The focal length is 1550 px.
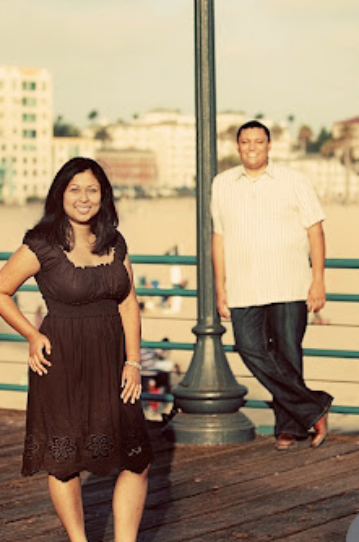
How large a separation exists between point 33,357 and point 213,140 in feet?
11.5

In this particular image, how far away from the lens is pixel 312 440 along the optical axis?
8734mm

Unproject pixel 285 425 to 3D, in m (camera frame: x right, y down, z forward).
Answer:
(0.59, 0.86, 8.69)

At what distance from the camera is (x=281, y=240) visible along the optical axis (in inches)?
328

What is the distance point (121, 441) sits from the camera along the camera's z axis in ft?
18.5

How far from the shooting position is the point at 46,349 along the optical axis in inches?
219

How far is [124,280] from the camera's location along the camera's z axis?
5.60m

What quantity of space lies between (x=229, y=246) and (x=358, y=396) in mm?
70274

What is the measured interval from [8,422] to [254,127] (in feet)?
9.60

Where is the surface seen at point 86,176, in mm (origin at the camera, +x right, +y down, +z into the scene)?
(-329, -335, 5506)

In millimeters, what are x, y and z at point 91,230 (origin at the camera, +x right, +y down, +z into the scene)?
(-318, -147, 5611)

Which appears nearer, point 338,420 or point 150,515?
point 150,515

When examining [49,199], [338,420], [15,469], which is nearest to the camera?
[49,199]

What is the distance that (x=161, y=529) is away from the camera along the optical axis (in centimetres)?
681

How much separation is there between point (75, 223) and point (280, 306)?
302 centimetres

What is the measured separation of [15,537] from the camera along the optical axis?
676cm

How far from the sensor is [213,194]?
8496 mm

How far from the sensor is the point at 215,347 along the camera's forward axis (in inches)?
355

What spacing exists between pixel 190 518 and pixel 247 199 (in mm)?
2015

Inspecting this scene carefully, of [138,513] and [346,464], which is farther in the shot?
[346,464]

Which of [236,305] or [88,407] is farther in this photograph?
[236,305]

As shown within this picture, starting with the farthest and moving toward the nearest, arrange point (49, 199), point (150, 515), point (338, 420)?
point (338, 420) > point (150, 515) > point (49, 199)

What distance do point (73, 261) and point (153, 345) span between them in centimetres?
363
